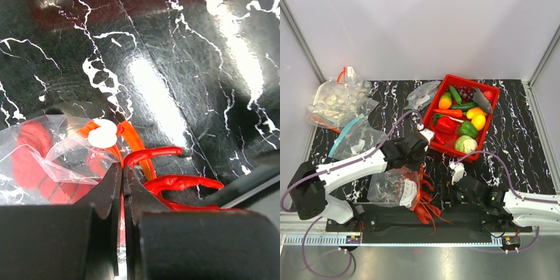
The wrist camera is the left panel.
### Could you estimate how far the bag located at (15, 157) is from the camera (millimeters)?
I'd estimate 212 mm.

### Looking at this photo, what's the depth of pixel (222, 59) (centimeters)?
It's roughly 23.2 cm from the lens.

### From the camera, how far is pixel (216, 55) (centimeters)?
Its depth is about 23.0 cm.

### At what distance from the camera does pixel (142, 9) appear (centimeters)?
21.1 cm, roughly.

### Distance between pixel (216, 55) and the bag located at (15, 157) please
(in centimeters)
Somewhere around 22.1 cm.

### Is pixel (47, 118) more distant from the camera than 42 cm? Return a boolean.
False

